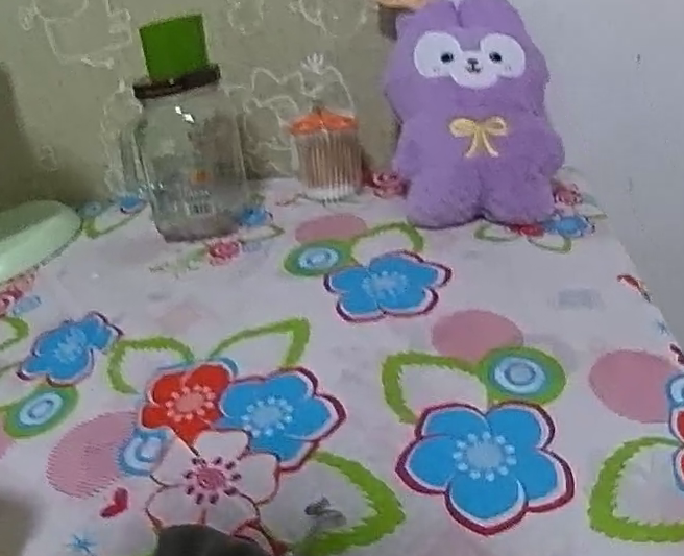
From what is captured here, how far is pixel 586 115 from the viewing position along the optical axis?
1.968 ft

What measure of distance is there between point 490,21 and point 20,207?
1.679 feet

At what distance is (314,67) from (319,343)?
33.4cm

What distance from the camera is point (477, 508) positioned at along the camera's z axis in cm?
25.7

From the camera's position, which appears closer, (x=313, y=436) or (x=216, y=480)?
(x=216, y=480)

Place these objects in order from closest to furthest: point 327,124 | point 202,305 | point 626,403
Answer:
point 626,403, point 202,305, point 327,124

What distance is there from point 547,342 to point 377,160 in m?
0.338

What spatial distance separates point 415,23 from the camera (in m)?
0.532

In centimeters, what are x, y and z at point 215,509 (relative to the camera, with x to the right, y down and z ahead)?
(-5.8, 10.3, 27.3)

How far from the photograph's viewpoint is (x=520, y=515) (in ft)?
0.820

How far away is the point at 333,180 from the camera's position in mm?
576

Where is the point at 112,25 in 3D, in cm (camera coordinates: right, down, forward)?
(-23.1, -26.5, 59.2)

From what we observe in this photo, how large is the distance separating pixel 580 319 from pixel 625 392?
2.88 inches

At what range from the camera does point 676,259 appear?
661 mm

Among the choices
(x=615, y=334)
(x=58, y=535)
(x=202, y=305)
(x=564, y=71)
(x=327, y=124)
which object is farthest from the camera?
(x=564, y=71)

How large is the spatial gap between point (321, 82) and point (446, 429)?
41.3 cm

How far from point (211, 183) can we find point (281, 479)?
297 mm

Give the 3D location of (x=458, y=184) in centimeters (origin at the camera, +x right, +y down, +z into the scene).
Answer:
(8.8, -7.4, 48.6)

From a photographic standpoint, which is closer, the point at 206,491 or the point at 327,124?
the point at 206,491

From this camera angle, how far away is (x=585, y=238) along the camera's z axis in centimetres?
47.3

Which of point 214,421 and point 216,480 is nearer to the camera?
point 216,480

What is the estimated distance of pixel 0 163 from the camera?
0.669 meters

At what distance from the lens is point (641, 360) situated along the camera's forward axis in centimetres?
33.5
